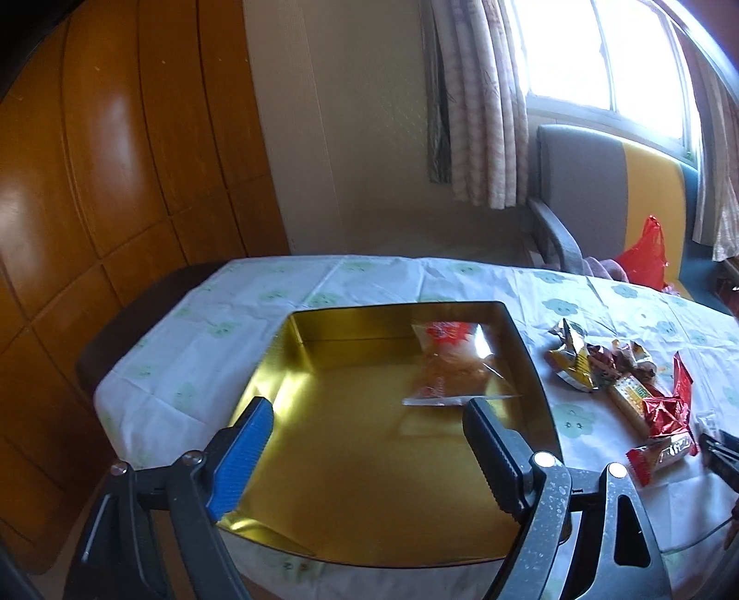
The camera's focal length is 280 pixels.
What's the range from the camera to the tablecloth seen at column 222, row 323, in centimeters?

47.4 centimeters

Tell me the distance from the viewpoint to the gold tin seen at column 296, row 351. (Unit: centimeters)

37.5 centimeters

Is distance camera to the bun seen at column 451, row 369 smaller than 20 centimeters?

No

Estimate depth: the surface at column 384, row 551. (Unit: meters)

0.170 meters

